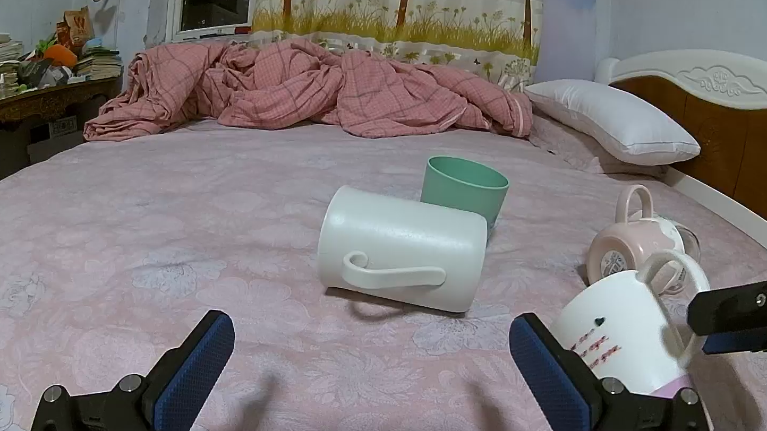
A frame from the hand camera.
Q: How long is the white cup seen at 395,249, measured along its longest visible side? Answer in a sentence.
A: In the real world, the longest dimension of the white cup seen at 395,249 is about 10.9 centimeters.
Q: Give me the depth of the pillow seen at 631,129. Answer in a sentence.
A: The distance from the camera to the pillow seen at 631,129 is 64.2 centimeters.
Q: Can the hand, opened 2.9 centimeters, get around the white cup seen at 395,249?
A: no
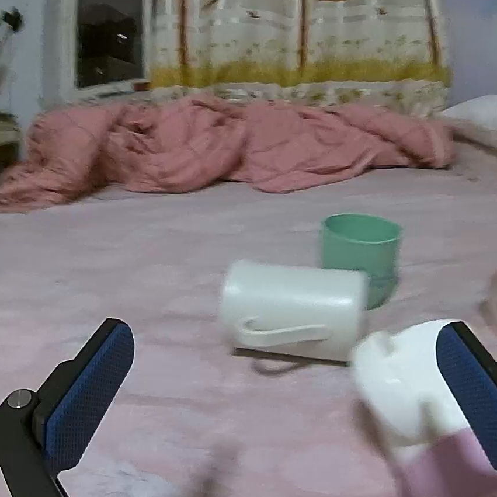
Q: Give me the depth of the green cup seen at 366,251. Answer in a sentence.
A: The distance from the camera to the green cup seen at 366,251 is 35.4 centimeters.
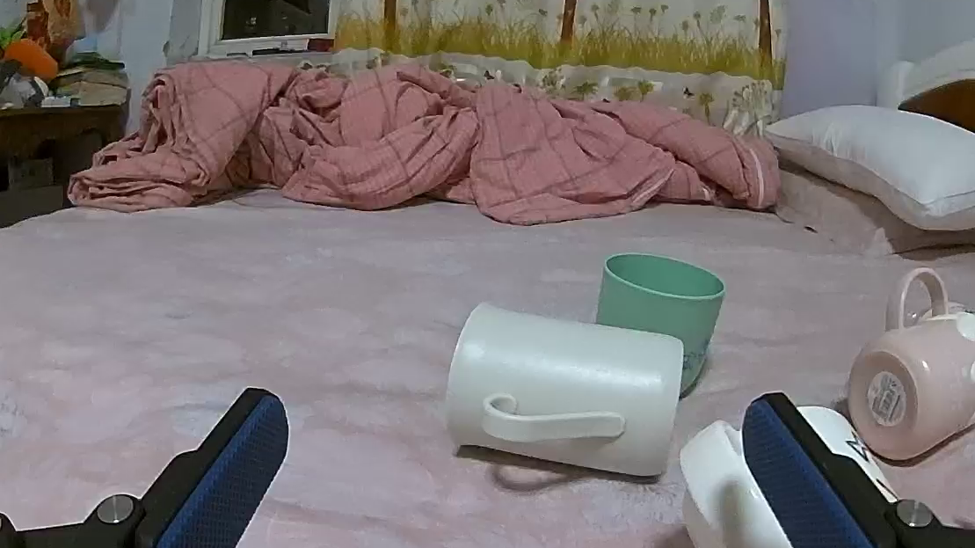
Q: Give me the depth of the green cup seen at 657,295. Answer in a sentence.
A: The distance from the camera to the green cup seen at 657,295 is 33.7 centimeters.
